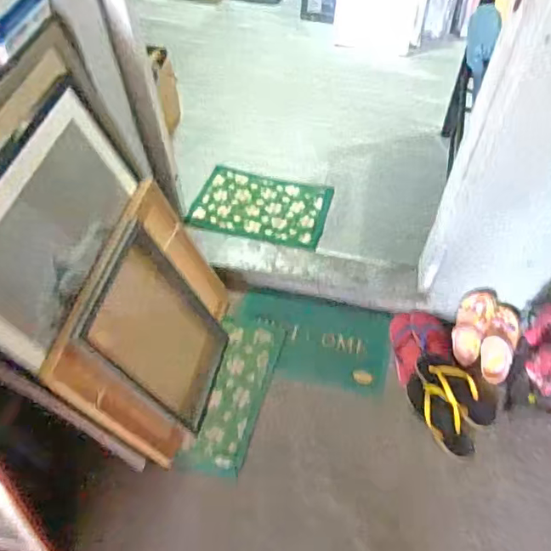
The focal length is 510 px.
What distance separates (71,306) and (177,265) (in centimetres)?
34.0

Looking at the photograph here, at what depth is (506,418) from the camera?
1.51m

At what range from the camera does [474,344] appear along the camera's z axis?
1.57 metres

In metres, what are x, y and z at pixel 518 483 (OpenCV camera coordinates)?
(0.716, 0.613, 1.424)

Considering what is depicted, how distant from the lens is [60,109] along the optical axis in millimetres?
1210

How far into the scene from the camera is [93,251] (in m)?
1.29

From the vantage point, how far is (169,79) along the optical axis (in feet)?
7.37

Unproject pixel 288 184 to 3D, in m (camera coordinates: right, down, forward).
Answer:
(0.057, -0.371, 2.164)

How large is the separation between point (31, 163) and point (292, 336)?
0.93 m

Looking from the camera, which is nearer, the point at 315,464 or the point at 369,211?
the point at 315,464

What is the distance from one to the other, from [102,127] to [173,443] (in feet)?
2.83

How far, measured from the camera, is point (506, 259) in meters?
1.49

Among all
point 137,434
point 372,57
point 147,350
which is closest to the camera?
point 137,434

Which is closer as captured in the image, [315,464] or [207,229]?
[315,464]

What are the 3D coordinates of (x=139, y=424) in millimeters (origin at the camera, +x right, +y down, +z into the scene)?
(-359, 395, 1336)

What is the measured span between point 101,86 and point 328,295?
926 millimetres

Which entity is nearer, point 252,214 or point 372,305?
point 372,305

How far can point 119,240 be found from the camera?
1.30m

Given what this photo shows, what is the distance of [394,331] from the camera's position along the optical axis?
1.69m

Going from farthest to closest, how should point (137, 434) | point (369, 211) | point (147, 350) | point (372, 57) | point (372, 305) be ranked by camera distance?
point (372, 57) → point (369, 211) → point (372, 305) → point (147, 350) → point (137, 434)

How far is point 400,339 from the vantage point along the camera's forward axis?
1667 millimetres

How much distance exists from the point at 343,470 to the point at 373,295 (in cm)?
62.2

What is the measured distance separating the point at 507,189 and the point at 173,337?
1.02m
